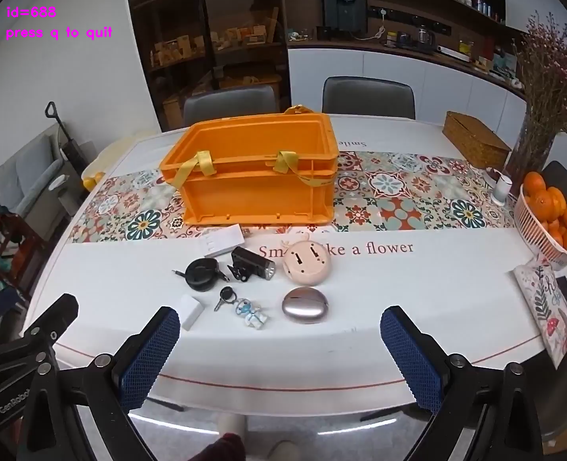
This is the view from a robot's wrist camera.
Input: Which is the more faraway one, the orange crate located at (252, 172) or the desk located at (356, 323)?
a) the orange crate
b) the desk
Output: a) the orange crate
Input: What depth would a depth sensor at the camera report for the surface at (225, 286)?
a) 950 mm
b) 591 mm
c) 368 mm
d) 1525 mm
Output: c) 368 mm
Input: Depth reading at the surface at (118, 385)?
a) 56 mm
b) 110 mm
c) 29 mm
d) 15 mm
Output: a) 56 mm
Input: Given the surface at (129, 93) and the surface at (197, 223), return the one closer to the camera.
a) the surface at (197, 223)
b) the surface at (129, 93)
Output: a) the surface at (197, 223)
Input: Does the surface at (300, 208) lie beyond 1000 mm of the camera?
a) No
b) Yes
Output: a) No
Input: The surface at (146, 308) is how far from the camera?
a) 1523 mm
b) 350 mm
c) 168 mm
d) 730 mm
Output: b) 350 mm
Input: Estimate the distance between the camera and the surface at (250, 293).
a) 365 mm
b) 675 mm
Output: a) 365 mm
